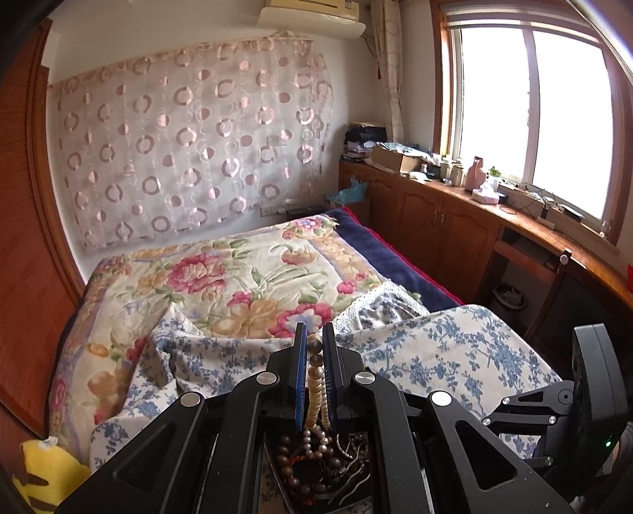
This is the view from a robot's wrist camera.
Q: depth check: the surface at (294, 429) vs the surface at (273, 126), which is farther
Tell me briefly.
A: Probably the surface at (273, 126).
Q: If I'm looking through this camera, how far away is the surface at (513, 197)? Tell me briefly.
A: The surface at (513, 197) sits about 1.15 metres away.
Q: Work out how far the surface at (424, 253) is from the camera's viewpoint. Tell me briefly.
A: Close to 1.53 metres.
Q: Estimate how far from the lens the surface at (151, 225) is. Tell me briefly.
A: Around 1.61 metres.
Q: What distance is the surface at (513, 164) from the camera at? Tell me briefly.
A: Its depth is about 1.20 metres.
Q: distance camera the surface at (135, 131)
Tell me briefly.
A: 1.24 metres from the camera.
